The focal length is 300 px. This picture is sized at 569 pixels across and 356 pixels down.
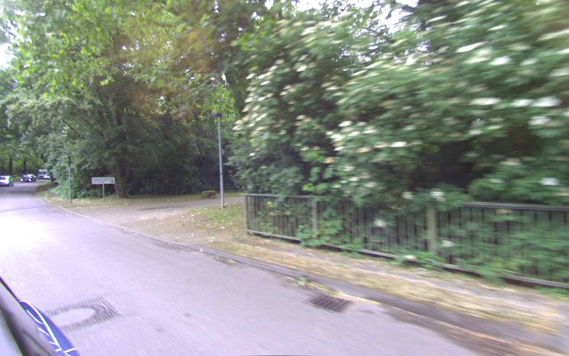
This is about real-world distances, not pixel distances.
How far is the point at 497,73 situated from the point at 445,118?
738 millimetres

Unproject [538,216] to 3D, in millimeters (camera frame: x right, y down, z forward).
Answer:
(2997, 443, 3427)

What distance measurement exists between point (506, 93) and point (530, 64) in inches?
12.6

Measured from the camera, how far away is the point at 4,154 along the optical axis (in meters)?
57.4

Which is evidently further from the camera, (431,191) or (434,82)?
(431,191)

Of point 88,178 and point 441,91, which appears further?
point 88,178

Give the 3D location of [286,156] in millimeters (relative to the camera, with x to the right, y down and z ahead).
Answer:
(139, -433, 6534)

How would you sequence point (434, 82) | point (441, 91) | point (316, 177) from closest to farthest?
point (434, 82) < point (441, 91) < point (316, 177)

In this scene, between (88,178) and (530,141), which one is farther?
(88,178)

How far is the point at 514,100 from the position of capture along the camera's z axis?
309cm

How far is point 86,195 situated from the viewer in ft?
72.9

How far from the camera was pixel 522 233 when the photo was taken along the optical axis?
11.4ft

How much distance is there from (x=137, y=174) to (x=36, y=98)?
23.7 feet

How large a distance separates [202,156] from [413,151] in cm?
2429

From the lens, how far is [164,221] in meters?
9.98

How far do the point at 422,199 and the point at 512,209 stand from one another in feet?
4.13

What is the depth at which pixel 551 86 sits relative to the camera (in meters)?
3.12

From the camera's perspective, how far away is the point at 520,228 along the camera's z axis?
146 inches

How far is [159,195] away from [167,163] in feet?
7.72

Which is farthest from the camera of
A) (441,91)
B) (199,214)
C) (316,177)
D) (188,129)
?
(188,129)

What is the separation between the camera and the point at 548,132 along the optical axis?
11.5 ft

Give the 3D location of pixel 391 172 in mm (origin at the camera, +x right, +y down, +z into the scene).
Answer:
(1659, -66, 4389)

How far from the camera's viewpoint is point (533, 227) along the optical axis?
11.5ft
